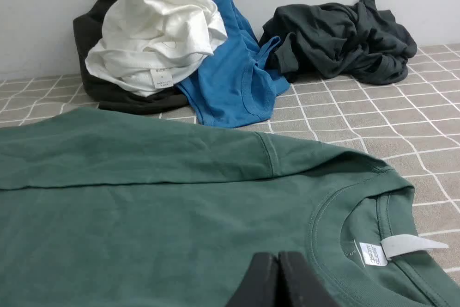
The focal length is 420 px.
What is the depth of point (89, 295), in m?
0.32
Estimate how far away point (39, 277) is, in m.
0.33
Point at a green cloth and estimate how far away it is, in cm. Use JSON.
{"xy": [342, 39], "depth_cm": 65.2}
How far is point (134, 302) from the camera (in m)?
0.31
